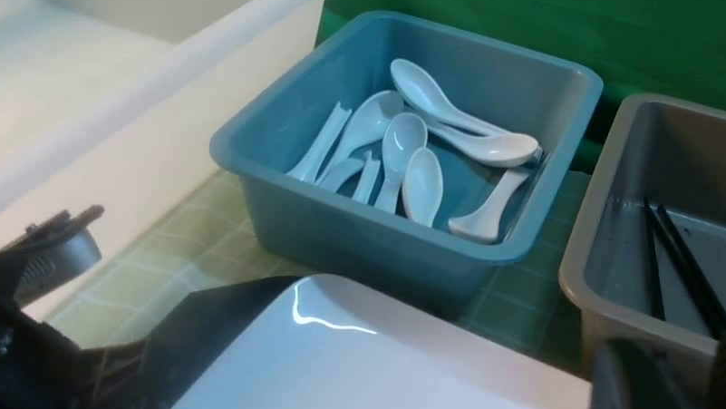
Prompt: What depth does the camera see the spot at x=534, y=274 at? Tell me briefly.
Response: 601 millimetres from the camera.

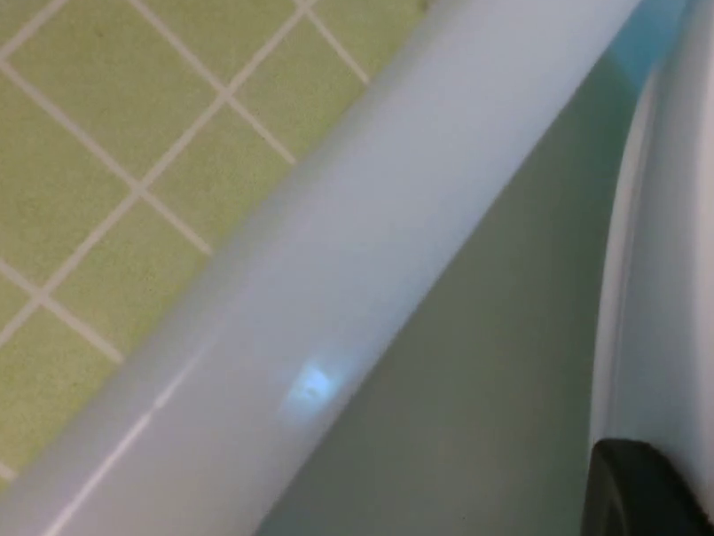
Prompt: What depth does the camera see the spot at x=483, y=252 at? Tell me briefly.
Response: 276 millimetres from the camera.

